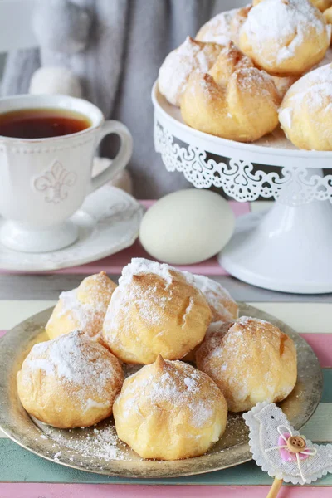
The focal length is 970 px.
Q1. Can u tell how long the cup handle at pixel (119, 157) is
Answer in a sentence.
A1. It measures roughly 5.5cm.

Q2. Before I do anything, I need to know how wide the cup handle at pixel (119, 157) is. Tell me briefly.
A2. Approximately 2.7cm.

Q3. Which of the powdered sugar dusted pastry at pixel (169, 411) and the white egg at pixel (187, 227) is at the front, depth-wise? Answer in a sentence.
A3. The powdered sugar dusted pastry is nearer.

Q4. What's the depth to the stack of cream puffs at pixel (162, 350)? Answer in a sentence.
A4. It's roughly 51.2cm from the lens.

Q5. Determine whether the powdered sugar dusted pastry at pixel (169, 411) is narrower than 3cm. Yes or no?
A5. No

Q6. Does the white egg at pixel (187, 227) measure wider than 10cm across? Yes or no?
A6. No

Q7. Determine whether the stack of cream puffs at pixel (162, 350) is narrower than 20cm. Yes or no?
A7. Yes

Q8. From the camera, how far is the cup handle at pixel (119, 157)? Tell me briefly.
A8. Roughly 73.8cm.

